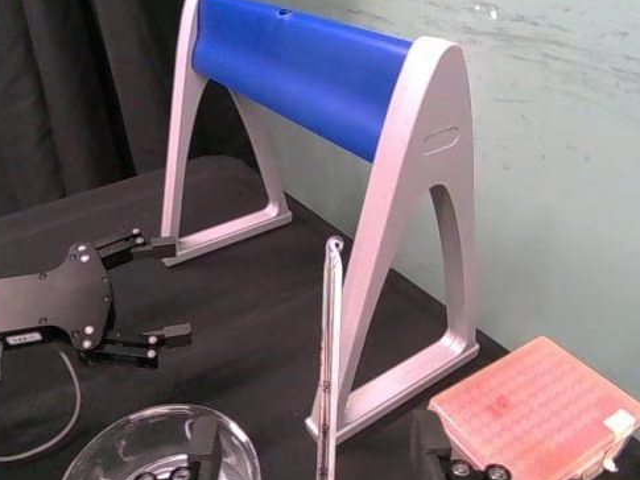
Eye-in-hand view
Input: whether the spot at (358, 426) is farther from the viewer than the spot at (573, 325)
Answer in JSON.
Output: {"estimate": false}
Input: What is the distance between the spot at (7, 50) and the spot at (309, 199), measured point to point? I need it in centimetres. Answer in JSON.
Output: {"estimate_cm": 68.2}
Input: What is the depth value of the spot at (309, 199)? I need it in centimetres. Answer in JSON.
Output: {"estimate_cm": 123.2}
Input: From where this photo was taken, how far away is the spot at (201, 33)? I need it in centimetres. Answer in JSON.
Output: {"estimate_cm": 45.9}
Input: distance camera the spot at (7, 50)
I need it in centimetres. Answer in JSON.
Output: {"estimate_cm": 92.6}
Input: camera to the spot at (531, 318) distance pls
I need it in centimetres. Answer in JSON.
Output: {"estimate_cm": 78.7}
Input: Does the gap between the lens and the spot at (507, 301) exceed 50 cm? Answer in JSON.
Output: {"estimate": true}
